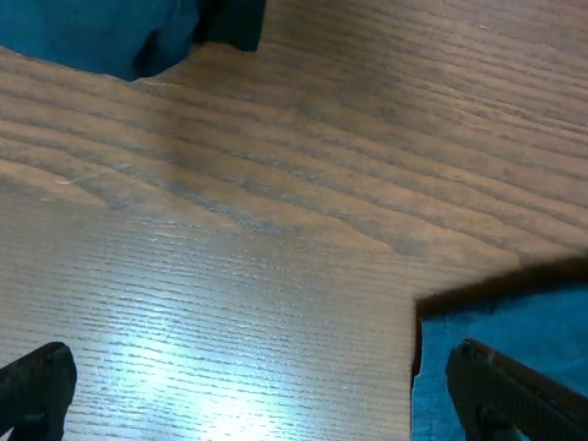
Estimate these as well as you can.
Prompt: Judging by depth only, is point (14,72) nearer to the viewer than point (452,151)?
Response: yep

Prompt: Camera-to-point (145,190) range?
Response: about 20.8 centimetres

Prompt: Estimate the camera's range to point (250,217).
Response: about 21.9 centimetres

Prompt: Say the depth of point (197,305).
Response: about 21.7 centimetres

Prompt: Is point (404,131) more distant from the camera than 10 centimetres?
Response: yep

Prompt: Find the real distance, not the image one, between point (197,305) and point (145,190).
Response: about 6.9 centimetres

Prompt: Estimate how far from the lens point (61,99) is.
Response: about 19.7 centimetres

